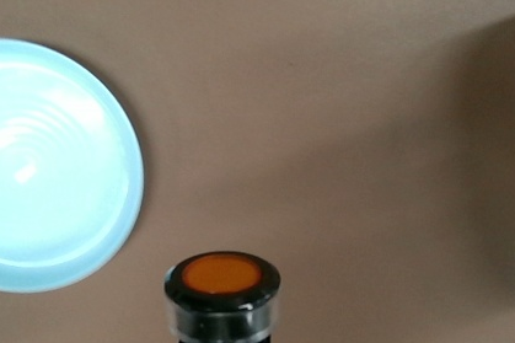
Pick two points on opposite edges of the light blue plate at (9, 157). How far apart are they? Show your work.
Actual size ≈ 18.5 cm
Edge pixels: (9, 39), (9, 290)
Size in pixels = 290 − 39 = 251 px
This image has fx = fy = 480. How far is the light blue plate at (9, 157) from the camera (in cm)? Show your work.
Depth = focal length × actual size / size in pixels = 480 × 18.5 / 251 = 35.4 cm
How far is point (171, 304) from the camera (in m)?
0.127
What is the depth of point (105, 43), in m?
0.348
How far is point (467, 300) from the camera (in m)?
0.437
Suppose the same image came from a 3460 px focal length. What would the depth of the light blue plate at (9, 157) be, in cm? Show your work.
Depth = focal length × actual size / size in pixels = 3460 × 18.5 / 251 = 255.0 cm
